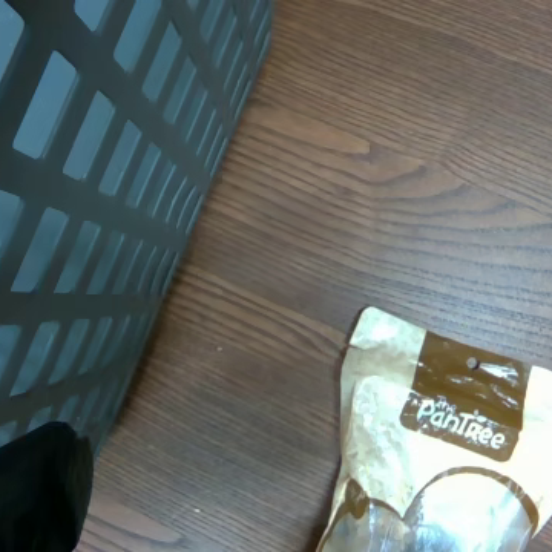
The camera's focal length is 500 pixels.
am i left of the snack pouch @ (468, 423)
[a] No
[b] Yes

[b] Yes

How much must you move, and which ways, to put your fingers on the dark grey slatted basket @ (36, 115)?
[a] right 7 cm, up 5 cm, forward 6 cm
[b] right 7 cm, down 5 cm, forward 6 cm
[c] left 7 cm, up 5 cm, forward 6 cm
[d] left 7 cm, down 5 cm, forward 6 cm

[c] left 7 cm, up 5 cm, forward 6 cm

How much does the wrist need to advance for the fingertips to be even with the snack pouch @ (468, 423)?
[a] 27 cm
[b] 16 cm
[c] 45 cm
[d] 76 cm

[b] 16 cm

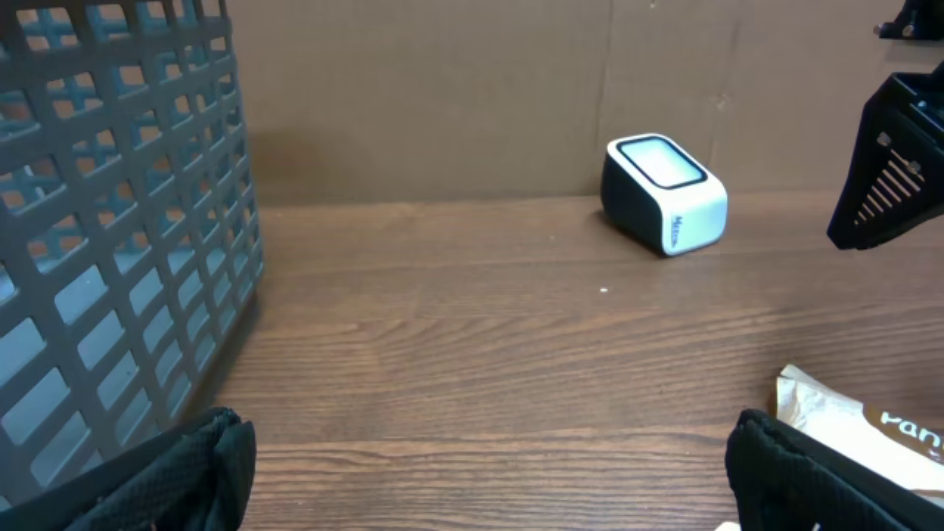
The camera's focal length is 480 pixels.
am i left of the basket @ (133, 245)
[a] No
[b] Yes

[a] No

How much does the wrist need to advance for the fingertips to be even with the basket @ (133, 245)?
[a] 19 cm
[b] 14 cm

[b] 14 cm

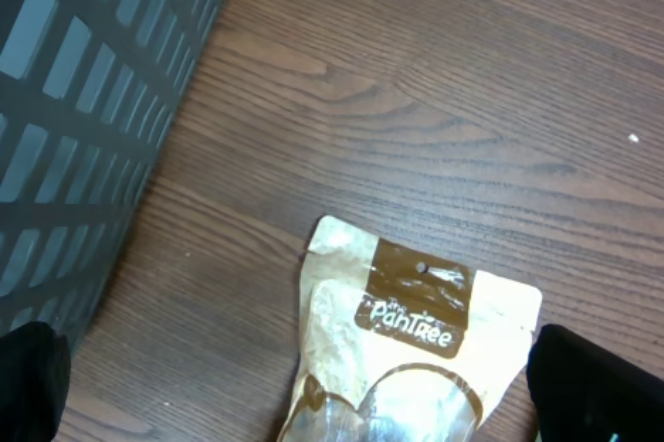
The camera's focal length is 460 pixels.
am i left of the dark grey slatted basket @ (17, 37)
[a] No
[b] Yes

[a] No

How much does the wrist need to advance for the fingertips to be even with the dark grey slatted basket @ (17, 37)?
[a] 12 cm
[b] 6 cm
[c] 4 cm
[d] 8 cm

[b] 6 cm

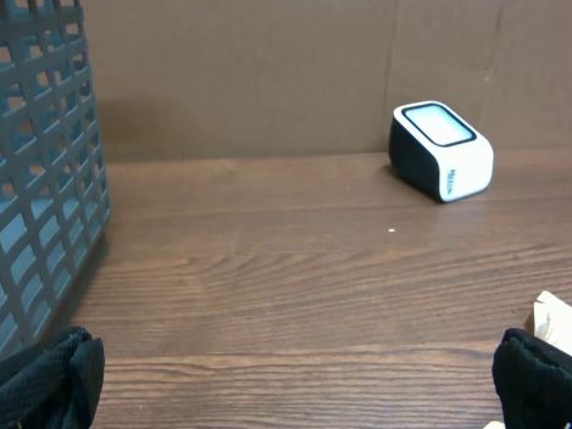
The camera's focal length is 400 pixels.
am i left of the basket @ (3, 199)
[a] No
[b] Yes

[a] No

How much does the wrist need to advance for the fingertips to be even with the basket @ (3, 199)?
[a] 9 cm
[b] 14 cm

[b] 14 cm

